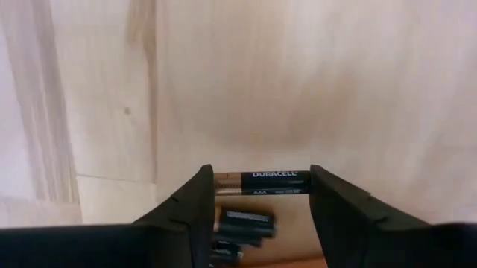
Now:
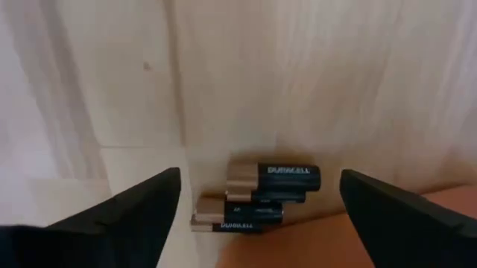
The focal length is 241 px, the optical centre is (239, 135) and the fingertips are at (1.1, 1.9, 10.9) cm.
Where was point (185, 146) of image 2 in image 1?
[156, 183]
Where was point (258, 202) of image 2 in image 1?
[218, 243]
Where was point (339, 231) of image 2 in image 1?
out of view
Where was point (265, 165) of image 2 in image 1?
[227, 209]
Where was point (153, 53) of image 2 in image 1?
[133, 101]
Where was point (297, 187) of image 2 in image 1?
[254, 232]
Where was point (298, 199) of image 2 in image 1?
[255, 244]
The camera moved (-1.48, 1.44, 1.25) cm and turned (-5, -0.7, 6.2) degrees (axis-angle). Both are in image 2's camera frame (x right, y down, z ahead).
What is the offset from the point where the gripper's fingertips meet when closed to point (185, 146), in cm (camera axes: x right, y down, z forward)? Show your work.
Same point in image 1: (156, 183)
Lens distortion: small
With the camera's turn undone = (156, 183) rotated by (5, 0.7, -6.2) degrees = (165, 170)
Shift in y = 170 - 146 = 24 px
Pixels from centre = 170 - 135 = 35 px
Depth = (focal length × move down - pixels from centre × move ahead) / shift = (241 × 1.44 - 35 × 1.25) / 24 = (347.04 - 43.75) / 24 = 303.29 / 24 = 12.6 cm
Right of the camera = (x - centre x) × depth / focal length = (185 - 239) × 12.6 / 241 = -2.8 cm
Down from the camera = (y - centre y) × depth / focal length = (146 - 135) × 12.6 / 241 = 0.6 cm
From the fingertips = (right, down, depth) - fingertips = (-2.8, 0.6, 12.6) - (1.1, 1.9, 10.9) = (-3.9, -1.3, 1.7) cm
Is that point where the fingertips would close? no
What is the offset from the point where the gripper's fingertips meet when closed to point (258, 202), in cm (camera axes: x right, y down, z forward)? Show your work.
Same point in image 1: (218, 243)
Lens distortion: small
With the camera's turn undone = (218, 243) rotated by (5, 0.7, -6.2) degrees = (232, 220)
Shift in x = 232 - 258 = -26 px
Pixels from centre = 232 - 239 = -7 px
Depth = (focal length × move right - pixels from centre × move ahead) / shift = (241 × (-1.48) - (-7) × 1.25) / (-26) = (-356.68 - (-8.75)) / (-26) = -347.93 / (-26) = 13.4 cm
Right of the camera = (x - centre x) × depth / focal length = (258 - 239) × 13.4 / 241 = 1.1 cm
Down from the camera = (y - centre y) × depth / focal length = (202 - 135) × 13.4 / 241 = 3.7 cm
From the fingertips = (right, down, depth) - fingertips = (1.1, 3.7, 13.4) - (1.1, 1.9, 10.9) = (0.0, 1.8, 2.5) cm
Is that point where the fingertips would close? no
